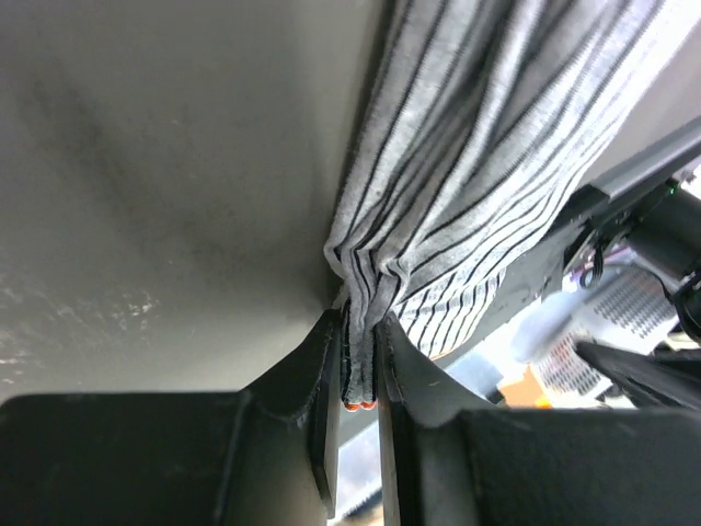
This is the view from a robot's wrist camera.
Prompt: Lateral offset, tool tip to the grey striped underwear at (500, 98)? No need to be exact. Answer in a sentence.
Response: Laterally, the grey striped underwear lies away from the gripper tips by 28 mm right.

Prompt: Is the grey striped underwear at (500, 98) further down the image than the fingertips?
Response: No.

